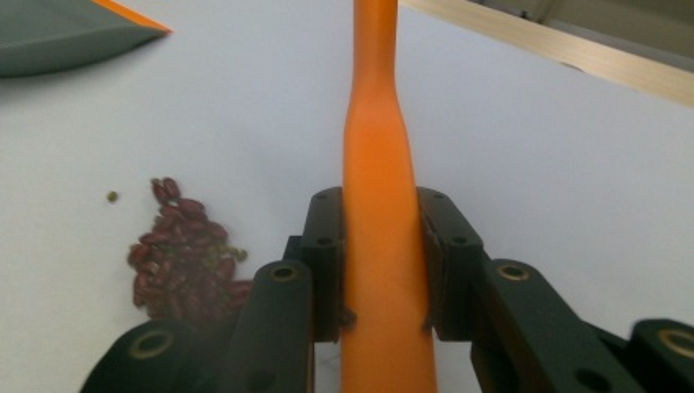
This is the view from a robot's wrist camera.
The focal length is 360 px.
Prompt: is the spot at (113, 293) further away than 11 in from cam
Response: nope

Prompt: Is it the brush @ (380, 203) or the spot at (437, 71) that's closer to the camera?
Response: the brush @ (380, 203)

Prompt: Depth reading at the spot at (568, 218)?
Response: 7.9 in

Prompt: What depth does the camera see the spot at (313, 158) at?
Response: 8.6 in

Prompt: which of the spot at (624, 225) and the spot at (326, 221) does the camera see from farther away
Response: the spot at (624, 225)

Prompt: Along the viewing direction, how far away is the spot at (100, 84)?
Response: 9.8 in

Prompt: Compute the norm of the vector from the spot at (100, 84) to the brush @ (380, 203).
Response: 10.2 in

